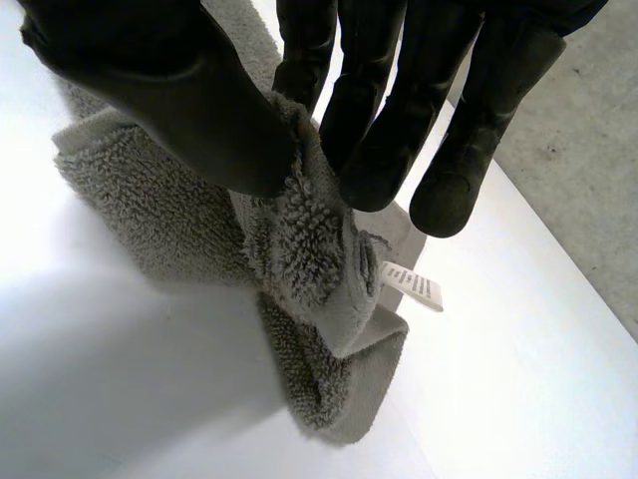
- Seen from the camera, which is farther off, point (72, 265) or point (552, 341)? Answer in JSON.
- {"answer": "point (552, 341)"}
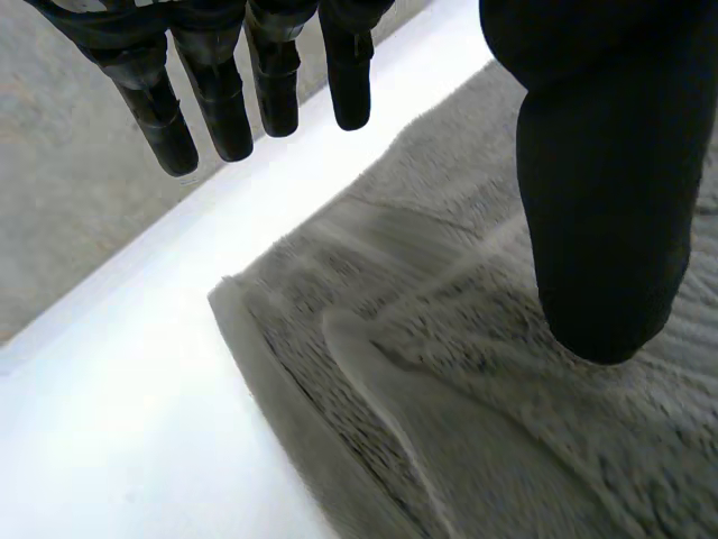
- Seen from the camera, which is farther off, point (175, 312) or point (404, 61)? Answer in JSON.
- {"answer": "point (404, 61)"}
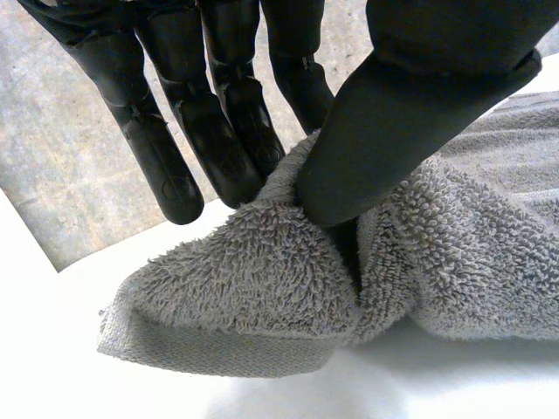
- Seen from the camera, which is farther off, point (111, 366) or point (87, 170)? Answer in JSON.
- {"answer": "point (87, 170)"}
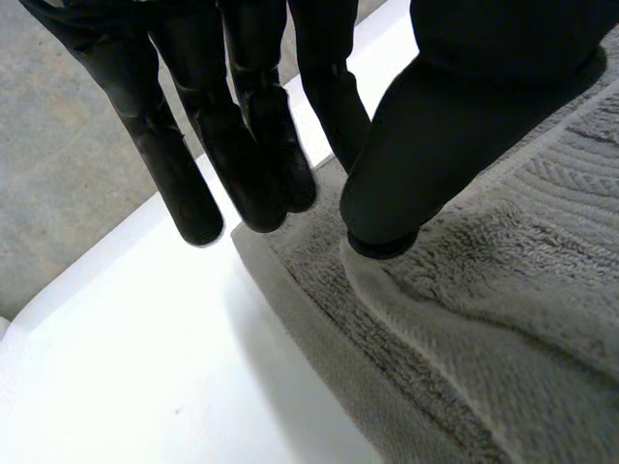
- Seen from the camera, which is farther off, point (98, 251) or point (229, 362)? Answer in JSON.
- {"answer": "point (98, 251)"}
